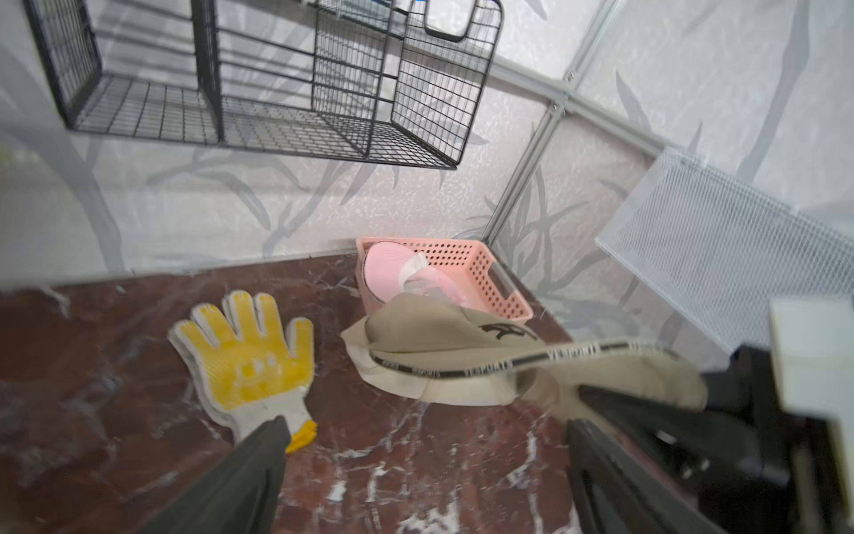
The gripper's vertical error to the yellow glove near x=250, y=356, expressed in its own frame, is 19.0 centimeters down.
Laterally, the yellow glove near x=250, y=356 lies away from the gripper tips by 23.1 centimeters left.
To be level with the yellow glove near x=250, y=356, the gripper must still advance 24.0 centimeters.
